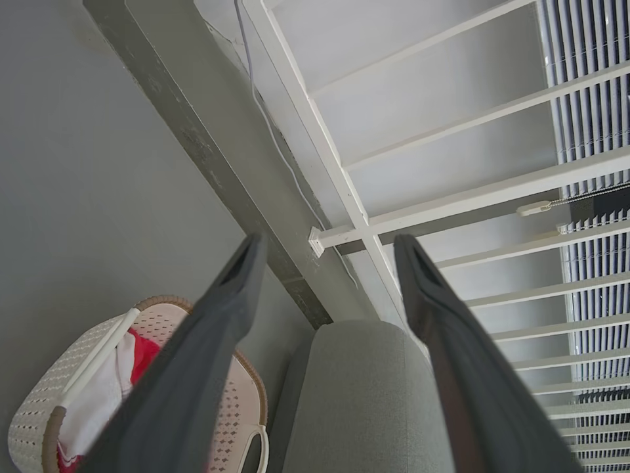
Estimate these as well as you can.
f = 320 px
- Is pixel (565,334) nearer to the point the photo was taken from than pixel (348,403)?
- no
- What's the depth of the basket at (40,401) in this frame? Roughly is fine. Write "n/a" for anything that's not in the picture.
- 31 centimeters
